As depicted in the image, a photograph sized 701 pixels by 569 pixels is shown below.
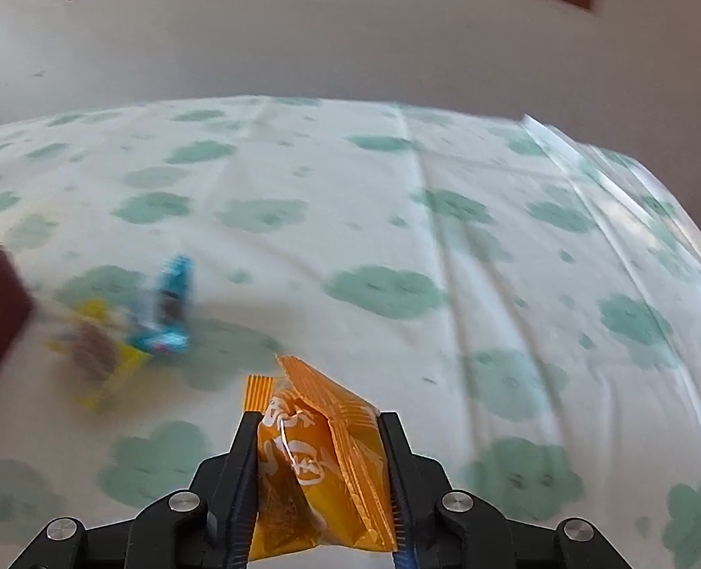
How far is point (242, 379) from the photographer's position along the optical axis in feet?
0.627

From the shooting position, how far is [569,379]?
8.06 inches

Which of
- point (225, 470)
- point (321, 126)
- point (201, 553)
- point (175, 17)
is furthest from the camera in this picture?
point (175, 17)

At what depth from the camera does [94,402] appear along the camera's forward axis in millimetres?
171

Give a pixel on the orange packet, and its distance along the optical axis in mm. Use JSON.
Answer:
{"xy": [323, 465], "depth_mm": 87}

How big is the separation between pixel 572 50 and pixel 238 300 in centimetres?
119.5

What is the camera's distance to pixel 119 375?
184mm

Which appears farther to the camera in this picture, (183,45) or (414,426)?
(183,45)

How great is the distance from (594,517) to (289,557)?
0.140m

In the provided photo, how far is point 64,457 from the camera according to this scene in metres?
0.147

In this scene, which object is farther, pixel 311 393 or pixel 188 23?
pixel 188 23

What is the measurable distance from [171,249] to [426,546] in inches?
9.75

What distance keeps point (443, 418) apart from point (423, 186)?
21.4cm

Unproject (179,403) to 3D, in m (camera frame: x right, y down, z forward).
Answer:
(-0.081, 0.056, 0.177)

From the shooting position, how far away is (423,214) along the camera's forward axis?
0.307 meters

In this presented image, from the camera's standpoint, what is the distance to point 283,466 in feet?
0.303

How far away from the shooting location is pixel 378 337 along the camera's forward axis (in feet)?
0.713

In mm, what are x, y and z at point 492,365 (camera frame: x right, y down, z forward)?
(76, 42, 209)
